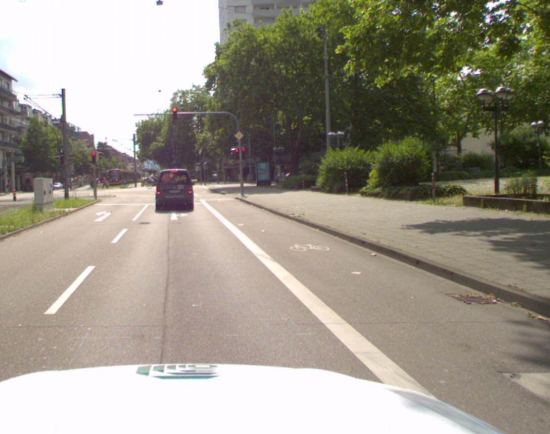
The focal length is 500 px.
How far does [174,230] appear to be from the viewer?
1385cm

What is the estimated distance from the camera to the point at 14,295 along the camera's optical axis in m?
6.10

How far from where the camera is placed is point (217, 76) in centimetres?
5226

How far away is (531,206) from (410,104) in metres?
38.3

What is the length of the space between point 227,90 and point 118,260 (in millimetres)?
48273

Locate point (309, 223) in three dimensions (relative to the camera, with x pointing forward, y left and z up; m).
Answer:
(15.03, -0.86, -0.17)

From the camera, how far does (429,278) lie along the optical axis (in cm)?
786

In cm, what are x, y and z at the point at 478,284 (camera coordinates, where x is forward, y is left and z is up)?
(729, -252, -84)

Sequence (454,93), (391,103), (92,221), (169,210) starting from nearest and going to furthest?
1. (92,221)
2. (169,210)
3. (391,103)
4. (454,93)

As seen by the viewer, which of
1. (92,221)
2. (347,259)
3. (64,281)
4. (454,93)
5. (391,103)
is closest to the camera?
(64,281)

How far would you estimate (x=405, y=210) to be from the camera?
16795mm

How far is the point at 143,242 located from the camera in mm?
11273

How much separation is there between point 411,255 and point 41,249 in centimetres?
731

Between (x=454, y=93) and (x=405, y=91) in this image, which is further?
(x=454, y=93)

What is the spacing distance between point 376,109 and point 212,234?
4481 cm

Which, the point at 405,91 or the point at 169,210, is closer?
the point at 169,210

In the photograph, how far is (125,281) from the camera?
6883mm

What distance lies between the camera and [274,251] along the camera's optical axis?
32.9ft

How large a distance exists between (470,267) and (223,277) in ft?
11.7

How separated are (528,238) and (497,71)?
5678 cm

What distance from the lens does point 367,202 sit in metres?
20.6

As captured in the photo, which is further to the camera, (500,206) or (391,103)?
(391,103)

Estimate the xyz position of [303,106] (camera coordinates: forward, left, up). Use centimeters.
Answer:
(4925, -234, 1061)
